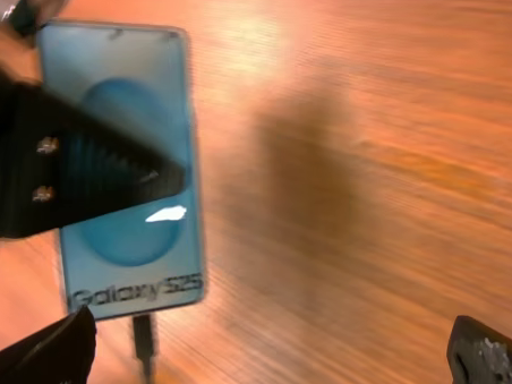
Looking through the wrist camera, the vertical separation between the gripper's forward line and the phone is 5.6 cm up.
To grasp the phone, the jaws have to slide left.
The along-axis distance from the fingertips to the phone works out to 10.8 cm.
